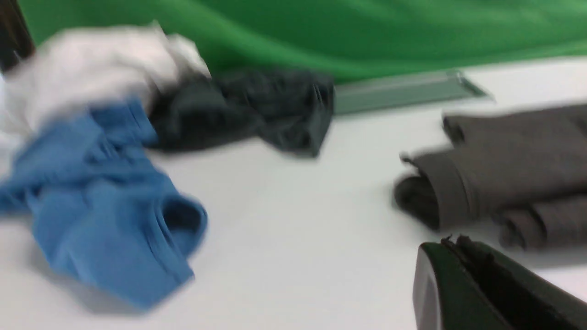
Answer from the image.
Prompt: whether the surface at (465, 266) is farther from the viewer than the surface at (383, 260)
Response: No.

Prompt: Depth reading at the surface at (217, 230)? Answer in inches. Use a full sentence.
Response: The depth of the surface at (217, 230) is 15.1 inches.

Prompt: please estimate depth for the surface at (323, 303)
Answer in inches. Use a full sentence.
Response: Relative to the camera, the surface at (323, 303) sits at a depth of 12.1 inches.

Prompt: What's the depth of the surface at (355, 177) in this frame? Answer in inches. Use a full sentence.
Response: Measured from the camera, the surface at (355, 177) is 17.4 inches away.

Prompt: Which is further into the scene, the surface at (122, 245) or the surface at (410, 214)? Use a full sentence.
Response: Of the surface at (122, 245) and the surface at (410, 214), the one sitting further away is the surface at (410, 214).

Prompt: Quick check: how far is the surface at (355, 177) from the surface at (122, 245)? Answer in inches. Use a full sentence.
Response: Going straight from the surface at (355, 177) to the surface at (122, 245) covers 9.3 inches.

